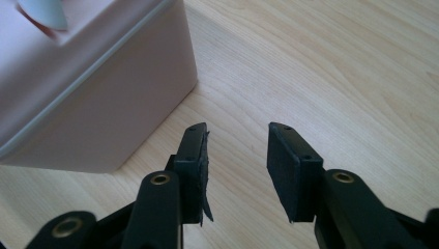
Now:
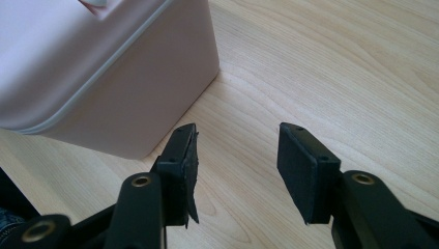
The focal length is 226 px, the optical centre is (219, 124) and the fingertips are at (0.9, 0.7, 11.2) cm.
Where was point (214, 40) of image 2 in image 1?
[192, 53]
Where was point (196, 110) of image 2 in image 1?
[171, 123]
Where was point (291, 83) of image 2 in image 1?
[268, 100]
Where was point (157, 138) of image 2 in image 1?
[129, 151]
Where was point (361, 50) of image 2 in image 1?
[337, 71]
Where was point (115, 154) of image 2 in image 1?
[83, 170]
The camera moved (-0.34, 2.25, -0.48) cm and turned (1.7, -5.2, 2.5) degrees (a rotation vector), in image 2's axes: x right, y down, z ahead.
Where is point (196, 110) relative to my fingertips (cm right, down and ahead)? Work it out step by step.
Same point in image 1: (171, 123)
Lens distortion: small
Corrected for the turn = (171, 123) rotated by (-1.7, 5.2, -2.5) degrees = (192, 131)
Shift in y = 131 − 110 = 21 px
Pixels from centre = 131 − 124 = 7 px
Depth = (focal length × move down − pixels from centre × move ahead) / shift = (226 × 2.25 − 7 × (-0.48)) / 21 = (508.5 − (-3.36)) / 21 = 511.86 / 21 = 24.4 cm
Right of the camera = (x − centre x) × depth / focal length = (196 − 219) × 24.4 / 226 = -2.5 cm
Down from the camera = (y − centre y) × depth / focal length = (110 − 124) × 24.4 / 226 = -1.5 cm
From the fingertips = (right, down, depth) − fingertips = (-2.5, -1.5, 24.4) − (0.9, 0.7, 11.2) = (-3.4, -2.2, 13.2) cm
Between the fingers? no
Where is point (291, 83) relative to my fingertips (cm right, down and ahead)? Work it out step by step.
Same point in image 1: (268, 100)
Lens distortion: small
Corrected for the turn = (268, 100) rotated by (-1.7, 5.2, -2.5) degrees = (289, 104)
Shift in y = 104 − 83 = 21 px
Pixels from centre = 104 − 124 = -20 px
Depth = (focal length × move down − pixels from centre × move ahead) / shift = (226 × 2.25 − (-20) × (-0.48)) / 21 = (508.5 − 9.6) / 21 = 498.9 / 21 = 23.8 cm
Right of the camera = (x − centre x) × depth / focal length = (291 − 219) × 23.8 / 226 = 7.6 cm
Down from the camera = (y − centre y) × depth / focal length = (83 − 124) × 23.8 / 226 = -4.3 cm
From the fingertips = (right, down, depth) − fingertips = (7.6, -4.3, 23.8) − (0.9, 0.7, 11.2) = (6.7, -5.0, 12.6) cm
Between the fingers? no
